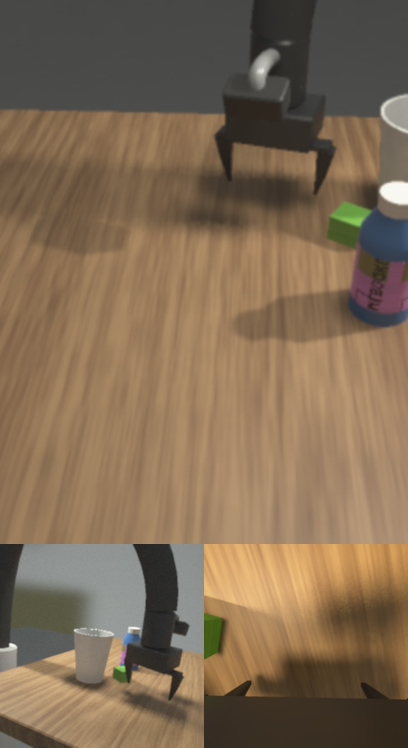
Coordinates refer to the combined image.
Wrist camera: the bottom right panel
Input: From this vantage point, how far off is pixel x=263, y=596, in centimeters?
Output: approx. 11.7 centimeters
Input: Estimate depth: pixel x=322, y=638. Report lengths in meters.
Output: approx. 0.124 meters
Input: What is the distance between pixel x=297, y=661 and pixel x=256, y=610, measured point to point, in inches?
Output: approx. 2.0 inches
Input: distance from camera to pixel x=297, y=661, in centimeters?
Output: approx. 13.0 centimeters
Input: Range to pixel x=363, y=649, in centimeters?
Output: approx. 12.6 centimeters
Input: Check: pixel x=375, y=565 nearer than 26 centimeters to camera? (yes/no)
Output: yes
